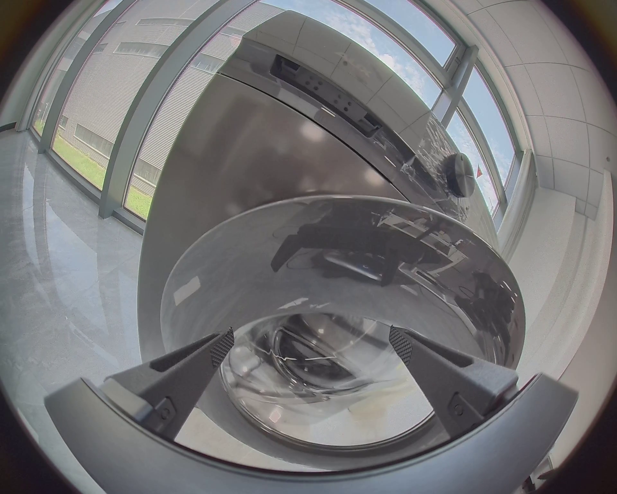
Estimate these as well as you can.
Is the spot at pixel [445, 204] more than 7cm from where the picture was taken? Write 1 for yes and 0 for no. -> 1
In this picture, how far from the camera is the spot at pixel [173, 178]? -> ~13.1cm.
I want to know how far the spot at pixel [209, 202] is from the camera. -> ~14.6cm.
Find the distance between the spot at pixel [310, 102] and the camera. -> ~12.2cm.
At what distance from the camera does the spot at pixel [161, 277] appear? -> ~16.2cm.
